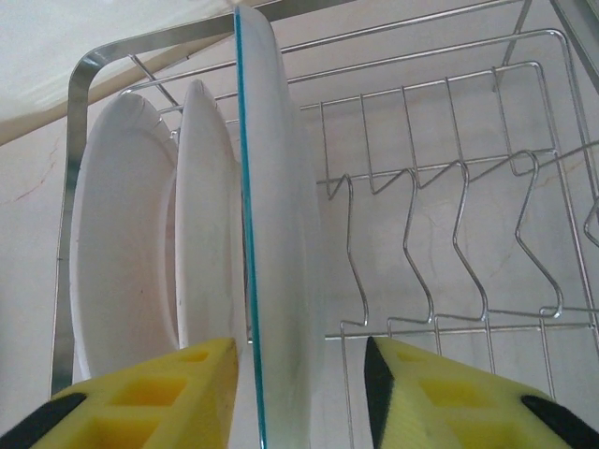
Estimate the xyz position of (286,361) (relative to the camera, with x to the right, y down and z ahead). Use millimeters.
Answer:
(-2, 31, 84)

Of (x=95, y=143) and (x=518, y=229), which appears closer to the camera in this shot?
(x=95, y=143)

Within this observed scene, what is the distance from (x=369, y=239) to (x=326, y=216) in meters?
0.038

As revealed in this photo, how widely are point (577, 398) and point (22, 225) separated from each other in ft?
1.585

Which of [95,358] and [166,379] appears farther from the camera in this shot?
[95,358]

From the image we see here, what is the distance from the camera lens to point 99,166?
5.36 inches

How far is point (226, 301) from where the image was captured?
0.139 meters

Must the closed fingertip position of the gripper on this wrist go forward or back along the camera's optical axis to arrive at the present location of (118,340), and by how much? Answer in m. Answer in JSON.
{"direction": "forward", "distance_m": 0.039}

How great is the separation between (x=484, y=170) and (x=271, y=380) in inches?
9.45

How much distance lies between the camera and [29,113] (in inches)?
14.83

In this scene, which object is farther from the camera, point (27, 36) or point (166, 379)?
point (27, 36)

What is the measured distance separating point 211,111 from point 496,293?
216mm

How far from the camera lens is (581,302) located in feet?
0.772

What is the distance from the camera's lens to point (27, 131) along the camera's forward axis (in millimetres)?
387

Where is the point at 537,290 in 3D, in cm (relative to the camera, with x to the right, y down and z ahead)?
(15.9, 4.4, 24.2)

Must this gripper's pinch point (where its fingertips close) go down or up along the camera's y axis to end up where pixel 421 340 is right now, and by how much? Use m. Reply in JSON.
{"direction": "down", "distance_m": 0.047}

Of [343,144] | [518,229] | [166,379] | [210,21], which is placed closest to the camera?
[166,379]

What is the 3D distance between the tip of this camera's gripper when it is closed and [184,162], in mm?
73

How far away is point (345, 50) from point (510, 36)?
0.400ft

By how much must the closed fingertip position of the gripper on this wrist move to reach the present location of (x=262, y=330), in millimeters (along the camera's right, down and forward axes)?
(-9, -11, -15)

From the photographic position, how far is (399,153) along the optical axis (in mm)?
280

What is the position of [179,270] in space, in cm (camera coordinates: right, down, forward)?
(-3.7, 1.4, 11.4)

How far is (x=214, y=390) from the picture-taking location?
2.87 inches

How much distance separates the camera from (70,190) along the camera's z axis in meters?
0.215

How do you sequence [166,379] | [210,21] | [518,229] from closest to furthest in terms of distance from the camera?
[166,379], [210,21], [518,229]

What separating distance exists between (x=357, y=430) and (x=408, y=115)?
235 millimetres

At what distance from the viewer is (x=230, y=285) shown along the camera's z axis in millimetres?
144
